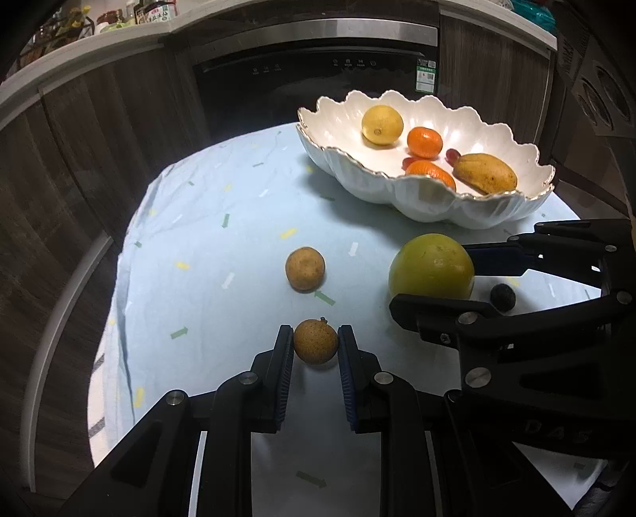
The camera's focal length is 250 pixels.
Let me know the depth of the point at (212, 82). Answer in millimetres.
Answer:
434 mm
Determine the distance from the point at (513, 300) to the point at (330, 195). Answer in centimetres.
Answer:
18 cm
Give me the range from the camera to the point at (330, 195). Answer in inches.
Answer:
9 in
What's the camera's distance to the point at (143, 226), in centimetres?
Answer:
21 cm
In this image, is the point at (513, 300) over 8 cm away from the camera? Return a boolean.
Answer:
true
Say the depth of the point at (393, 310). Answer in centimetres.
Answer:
11 cm
